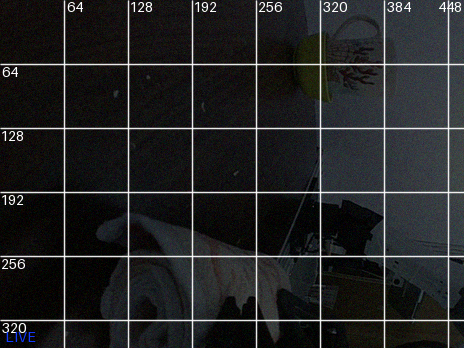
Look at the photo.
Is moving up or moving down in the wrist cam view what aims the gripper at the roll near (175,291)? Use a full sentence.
Aiming the end effector at the roll near (175,291) requires, in the camera image, a move up.
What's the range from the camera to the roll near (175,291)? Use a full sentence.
From the look of it, the roll near (175,291) is 7.4 centimetres from the camera.
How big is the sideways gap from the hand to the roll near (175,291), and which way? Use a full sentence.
To line the gripper up with the roll near (175,291), it needs to move 2.2 centimetres left.
